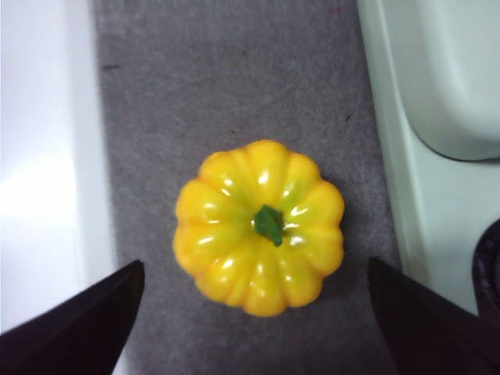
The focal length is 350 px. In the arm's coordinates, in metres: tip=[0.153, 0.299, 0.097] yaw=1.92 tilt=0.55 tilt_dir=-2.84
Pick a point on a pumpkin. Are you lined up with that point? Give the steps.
Pumpkin: at (259, 226)
Where the gripper would land: (256, 267)
Offset right in the picture: about 0.001 m
Offset up in the picture: about 0.017 m
Picture right, in the arm's axes = (cos(yaw), sin(yaw)) = (cos(1.92), sin(1.92)) = (-0.342, 0.940)
Picture up, in the arm's axes = (-sin(yaw), cos(yaw)) = (-0.940, -0.342)
Move = offset right * picture right + offset up * picture up = 0.001 * (-0.342, 0.940) + 0.017 * (-0.940, -0.342) = (-0.016, -0.005) m
Target = tip + move = (0.153, 0.299) + (-0.016, -0.005) = (0.137, 0.294) m
Distance to move = sqrt((-0.016)^2 + (-0.005)^2) = 0.017 m
Lined up (within 0.02 m)? 0.017 < 0.02, so yes
